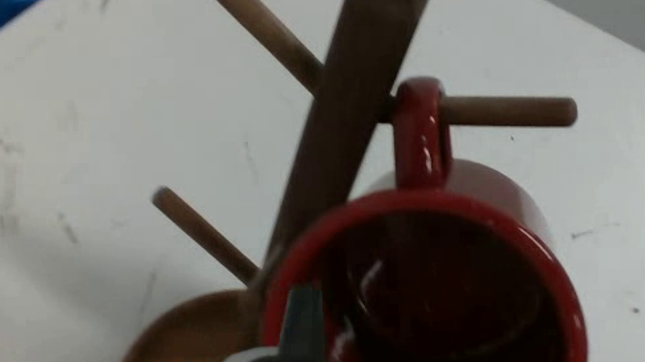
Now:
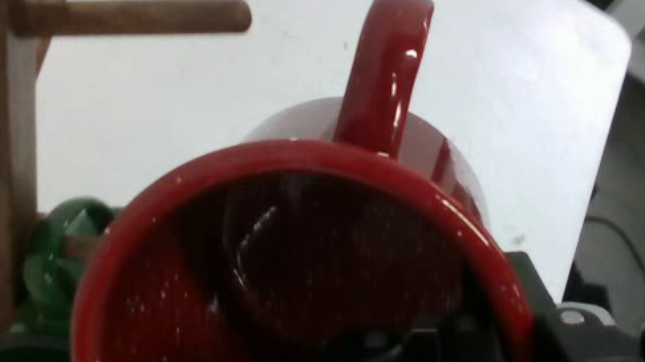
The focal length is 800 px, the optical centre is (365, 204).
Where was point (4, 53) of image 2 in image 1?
[369, 136]
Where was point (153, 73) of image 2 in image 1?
hidden
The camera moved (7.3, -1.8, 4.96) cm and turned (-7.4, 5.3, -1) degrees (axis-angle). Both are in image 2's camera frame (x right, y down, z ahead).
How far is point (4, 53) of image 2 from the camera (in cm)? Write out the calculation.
Match in image 1: (369, 136)
Lens distortion: small
Without the rotation = (369, 136) rotated by (7.4, -5.3, 1) degrees = (296, 29)
Disparity in x = 296 - 4 = 292 px
Pixels from centre = 296 - 365 = -69 px
Depth = (focal length * move right - pixels from centre * move ahead) / disparity = (800 * 7.3 - (-69) * 4.96) / 292 = (5840 - (-342.24)) / 292 = 6182.24 / 292 = 21.2 cm
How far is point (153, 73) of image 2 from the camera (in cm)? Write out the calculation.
Match in image 1: hidden, so can't triangulate
Estimated depth ~ 52.6 cm
